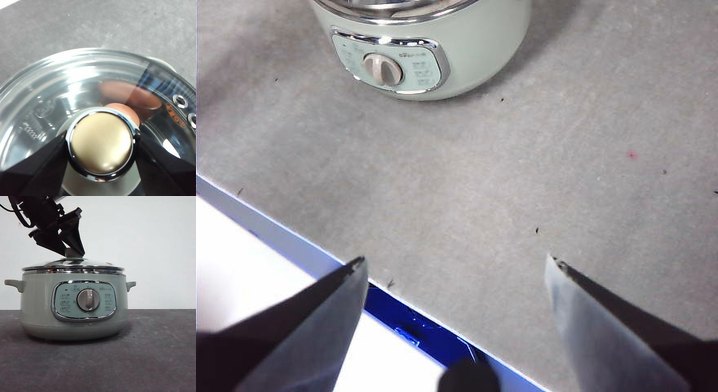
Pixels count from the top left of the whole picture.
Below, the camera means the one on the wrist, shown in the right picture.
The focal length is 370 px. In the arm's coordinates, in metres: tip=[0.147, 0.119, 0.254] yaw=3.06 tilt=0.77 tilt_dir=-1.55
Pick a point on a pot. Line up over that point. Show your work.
Pot: pixel (474, 40)
Going straight down, the gripper lands at: (485, 318)
Error right in the image ≈ -0.003 m
Error up in the image ≈ 0.250 m
Image right, in the arm's axes = (cos(yaw), sin(yaw)) = (cos(3.06), sin(3.06)) = (-0.997, 0.082)
Image up, in the arm's axes = (-sin(yaw), cos(yaw)) = (-0.082, -0.997)
Move = error right · image right + error up · image up = -0.003 · (-0.997, 0.082) + 0.250 · (-0.082, -0.997) = (-0.018, -0.249) m
Goal = tip + move = (0.147, 0.119) + (-0.018, -0.249) = (0.129, -0.130) m
Length of the move = √((-0.018)² + (-0.249)²) = 0.250 m
Lined up already (within 0.02 m)? 0.250 ≥ 0.02, so no
